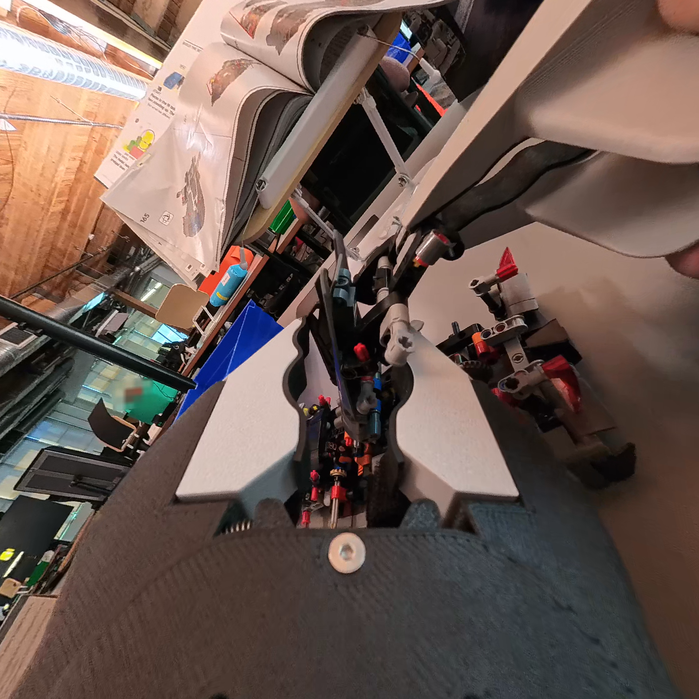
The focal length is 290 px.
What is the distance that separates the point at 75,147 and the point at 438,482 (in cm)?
640.6

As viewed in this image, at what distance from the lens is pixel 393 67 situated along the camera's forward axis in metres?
1.220

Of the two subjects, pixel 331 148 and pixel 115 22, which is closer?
pixel 331 148

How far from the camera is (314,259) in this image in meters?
3.554

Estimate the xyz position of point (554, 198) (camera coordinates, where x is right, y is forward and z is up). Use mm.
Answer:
(73, 104, 54)

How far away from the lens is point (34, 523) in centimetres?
446.7

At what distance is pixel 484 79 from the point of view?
45.7 centimetres

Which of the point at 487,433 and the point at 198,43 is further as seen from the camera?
the point at 198,43

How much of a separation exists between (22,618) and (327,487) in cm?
42.6

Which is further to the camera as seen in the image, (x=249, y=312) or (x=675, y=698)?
(x=249, y=312)

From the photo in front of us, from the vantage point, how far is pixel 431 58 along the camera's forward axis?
0.470 m

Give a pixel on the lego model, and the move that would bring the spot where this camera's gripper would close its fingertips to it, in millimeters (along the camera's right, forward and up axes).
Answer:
(351, 378), offset (1, -17, -29)

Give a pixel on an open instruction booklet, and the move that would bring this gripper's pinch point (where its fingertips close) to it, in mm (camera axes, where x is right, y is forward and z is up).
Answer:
(212, 132), offset (-144, 156, 212)

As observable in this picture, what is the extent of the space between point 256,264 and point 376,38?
5.205 feet

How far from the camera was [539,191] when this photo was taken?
0.352ft

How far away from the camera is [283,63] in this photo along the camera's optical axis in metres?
0.303

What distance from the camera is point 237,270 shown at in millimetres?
2023

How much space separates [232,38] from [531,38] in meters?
0.459

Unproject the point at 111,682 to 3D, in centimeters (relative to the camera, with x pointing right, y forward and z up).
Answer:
(-3.0, 3.7, -4.2)
